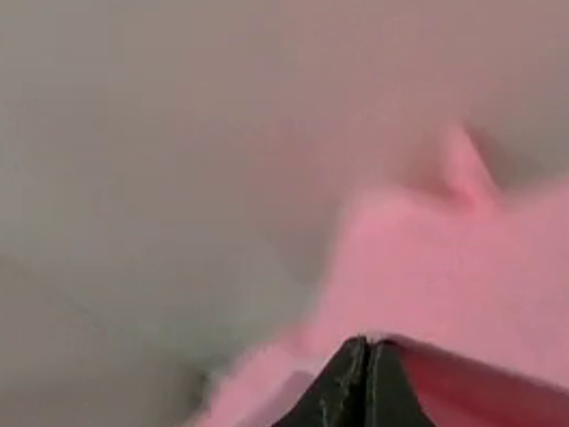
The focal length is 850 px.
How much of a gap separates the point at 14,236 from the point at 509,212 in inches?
21.44

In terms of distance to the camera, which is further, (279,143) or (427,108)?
(279,143)

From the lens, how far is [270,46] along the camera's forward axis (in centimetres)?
62.4

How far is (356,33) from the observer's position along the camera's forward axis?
0.594m

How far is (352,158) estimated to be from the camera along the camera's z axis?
71.1 centimetres

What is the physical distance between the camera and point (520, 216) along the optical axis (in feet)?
2.182

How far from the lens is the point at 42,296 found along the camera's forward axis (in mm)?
1027

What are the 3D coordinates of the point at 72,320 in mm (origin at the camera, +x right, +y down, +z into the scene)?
(-249, 128, 1046)

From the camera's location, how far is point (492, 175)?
0.686 metres

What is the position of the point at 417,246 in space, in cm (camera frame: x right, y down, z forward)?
(11.4, 2.9, 71.8)

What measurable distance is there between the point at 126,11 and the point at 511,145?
0.304 meters

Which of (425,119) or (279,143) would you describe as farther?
(279,143)

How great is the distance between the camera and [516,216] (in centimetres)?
66.7

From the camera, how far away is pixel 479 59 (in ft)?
1.923

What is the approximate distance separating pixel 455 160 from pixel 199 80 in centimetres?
21.0

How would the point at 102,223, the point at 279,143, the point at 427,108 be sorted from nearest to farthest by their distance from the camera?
the point at 427,108 → the point at 279,143 → the point at 102,223

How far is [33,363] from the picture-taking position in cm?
99.5

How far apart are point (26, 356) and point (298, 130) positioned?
481 mm

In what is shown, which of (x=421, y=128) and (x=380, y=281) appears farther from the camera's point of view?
(x=380, y=281)

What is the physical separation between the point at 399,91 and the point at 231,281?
1.218ft

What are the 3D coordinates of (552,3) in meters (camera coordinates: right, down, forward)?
(0.173, -0.136, 0.532)

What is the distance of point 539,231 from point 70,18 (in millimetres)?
386

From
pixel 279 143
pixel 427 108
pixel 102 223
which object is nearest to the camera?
pixel 427 108
